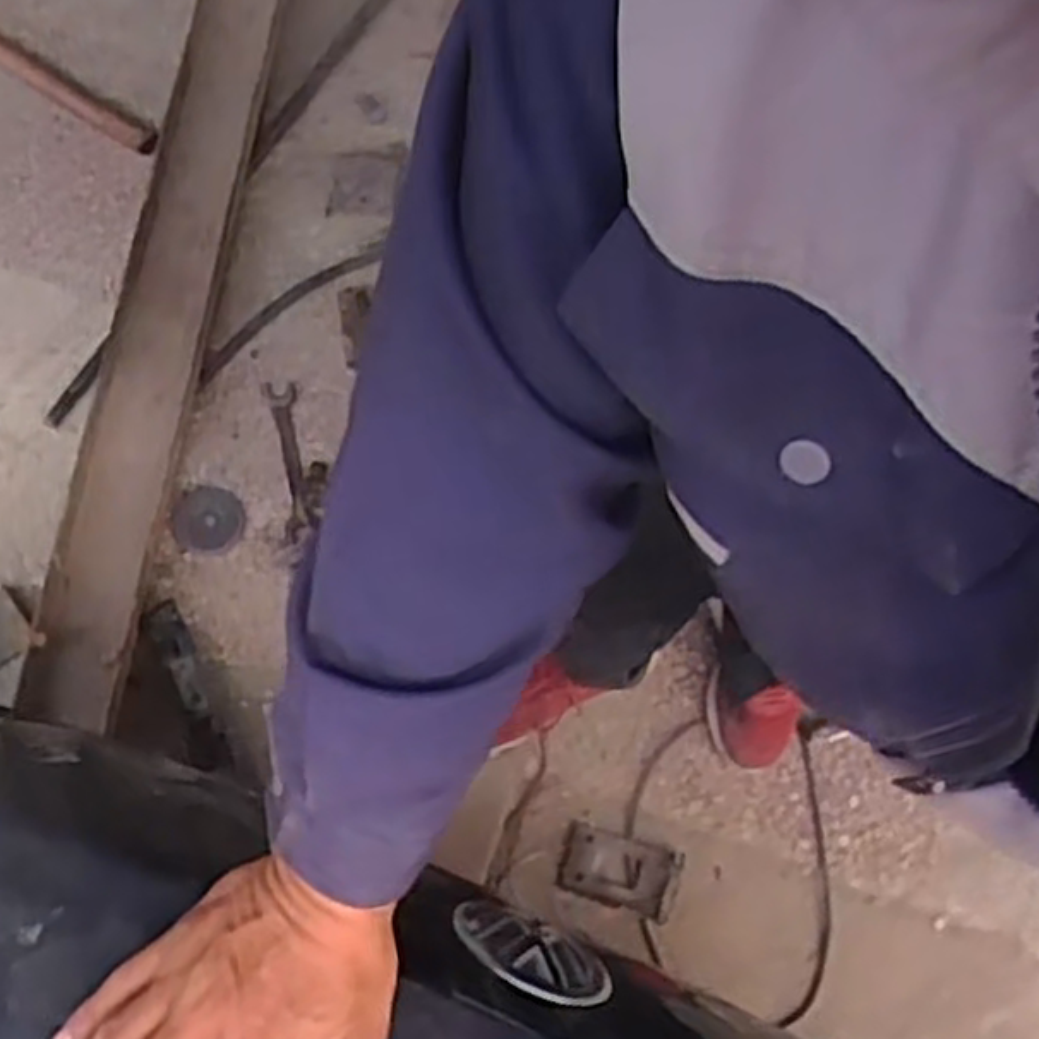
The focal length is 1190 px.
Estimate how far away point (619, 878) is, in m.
1.443
